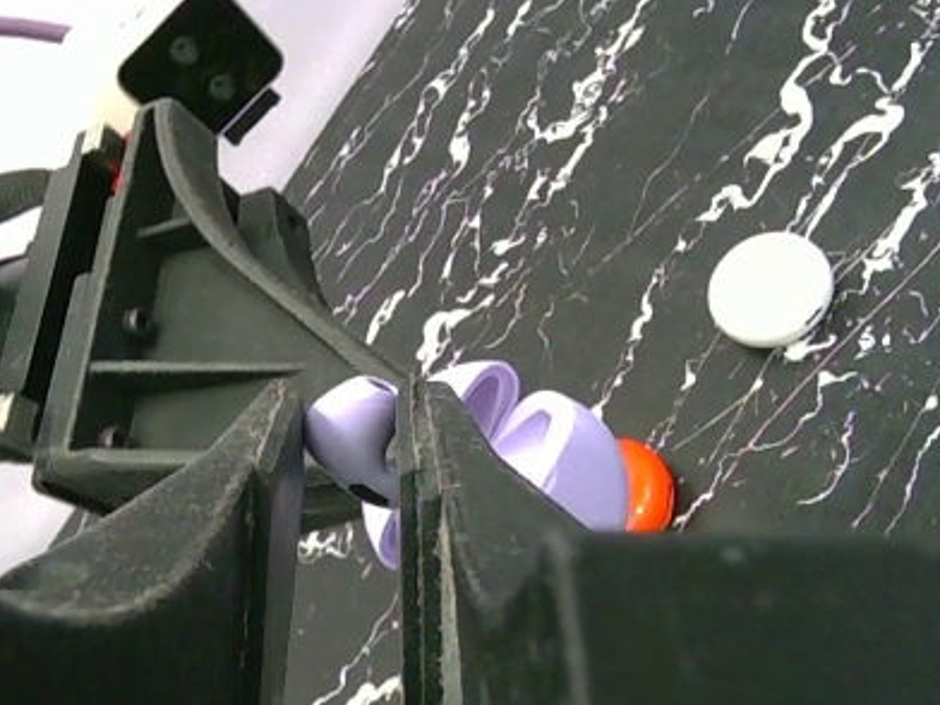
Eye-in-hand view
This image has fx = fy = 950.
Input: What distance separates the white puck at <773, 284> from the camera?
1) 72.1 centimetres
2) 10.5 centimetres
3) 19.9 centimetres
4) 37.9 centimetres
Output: 4
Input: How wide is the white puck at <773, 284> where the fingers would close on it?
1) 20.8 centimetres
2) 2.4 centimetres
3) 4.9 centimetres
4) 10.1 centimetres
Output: 3
